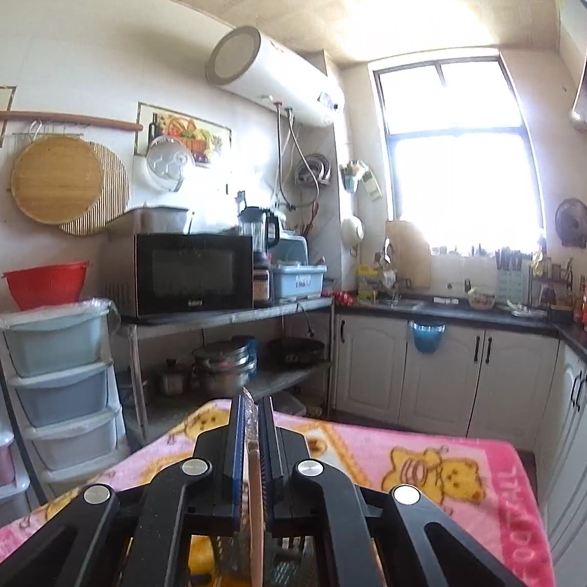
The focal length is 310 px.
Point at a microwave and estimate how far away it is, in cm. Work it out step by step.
Pixel: (152, 273)
Edges: (176, 233), (180, 313)
Apparent span = sqrt((180 - 176)**2 + (313 - 233)**2) = 80 px
Real span ~ 25.0 cm
Depth = focal length * real span / apparent span = 310 * 25.0 / 80 = 96.9 cm
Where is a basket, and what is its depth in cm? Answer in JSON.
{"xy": [48, 284], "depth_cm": 73.8}
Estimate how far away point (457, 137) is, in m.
1.525
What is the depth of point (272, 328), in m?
1.929
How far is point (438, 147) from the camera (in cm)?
164.0
